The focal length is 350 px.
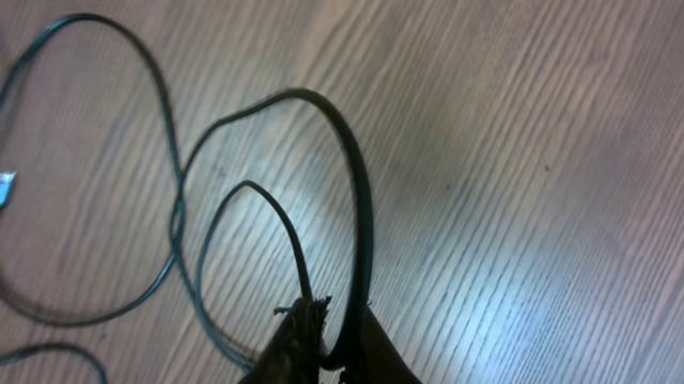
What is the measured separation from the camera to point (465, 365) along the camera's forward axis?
0.990ft

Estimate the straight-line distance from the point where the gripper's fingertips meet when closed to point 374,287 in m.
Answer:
0.209

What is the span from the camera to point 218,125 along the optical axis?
28.5cm

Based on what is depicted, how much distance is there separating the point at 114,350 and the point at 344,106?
285 millimetres

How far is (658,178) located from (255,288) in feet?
1.176

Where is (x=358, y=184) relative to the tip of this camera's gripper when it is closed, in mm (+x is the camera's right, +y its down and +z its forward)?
(17, -40, 195)

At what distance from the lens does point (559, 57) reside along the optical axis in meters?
0.288

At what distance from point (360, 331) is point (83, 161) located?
0.307 metres

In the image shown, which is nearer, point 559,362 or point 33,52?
point 33,52

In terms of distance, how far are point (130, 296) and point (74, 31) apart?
0.222m

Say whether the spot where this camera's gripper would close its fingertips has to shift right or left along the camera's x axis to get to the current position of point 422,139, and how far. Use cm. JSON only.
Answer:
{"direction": "right", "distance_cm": 7.0}

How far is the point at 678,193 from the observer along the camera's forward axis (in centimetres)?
29.7

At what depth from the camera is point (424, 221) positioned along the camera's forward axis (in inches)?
11.55

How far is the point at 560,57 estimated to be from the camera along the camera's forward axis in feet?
0.945

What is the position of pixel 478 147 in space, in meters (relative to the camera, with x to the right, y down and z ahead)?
(0.117, -0.036, 0.291)

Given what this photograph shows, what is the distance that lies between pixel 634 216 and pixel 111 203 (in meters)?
0.446

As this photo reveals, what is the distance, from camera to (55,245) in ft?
0.943

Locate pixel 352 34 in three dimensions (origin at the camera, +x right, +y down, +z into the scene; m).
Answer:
(0.011, -0.128, 0.283)

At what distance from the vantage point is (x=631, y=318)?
0.994 ft

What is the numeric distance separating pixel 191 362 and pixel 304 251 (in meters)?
0.137

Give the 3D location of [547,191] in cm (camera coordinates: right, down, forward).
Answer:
(17.8, 0.1, 29.4)

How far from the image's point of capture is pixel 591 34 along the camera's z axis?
11.31 inches

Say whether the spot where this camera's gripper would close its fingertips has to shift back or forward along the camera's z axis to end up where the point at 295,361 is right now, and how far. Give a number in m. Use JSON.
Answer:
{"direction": "back", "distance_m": 0.034}
